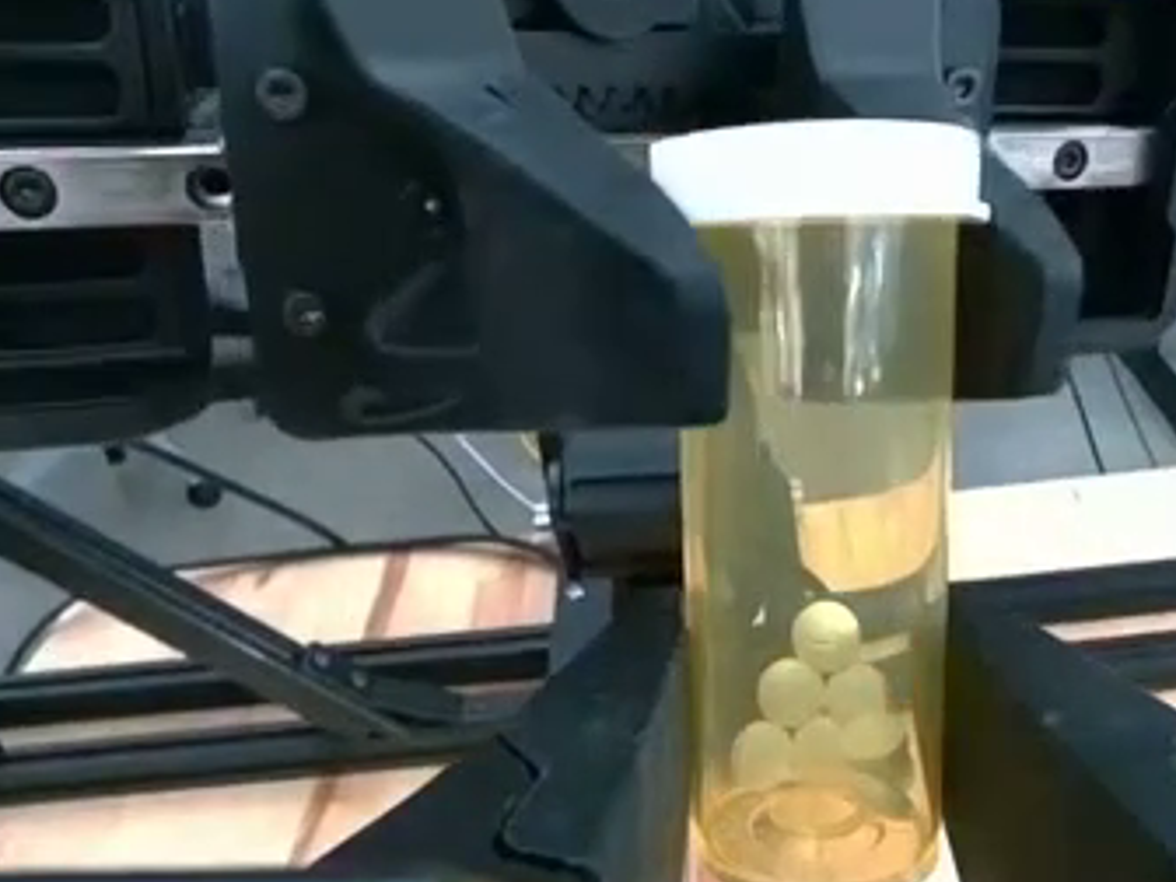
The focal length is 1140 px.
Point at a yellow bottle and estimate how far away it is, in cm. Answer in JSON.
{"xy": [824, 204], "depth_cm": 8.9}
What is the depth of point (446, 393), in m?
0.127
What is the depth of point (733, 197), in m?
0.091
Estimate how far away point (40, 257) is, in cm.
13.5
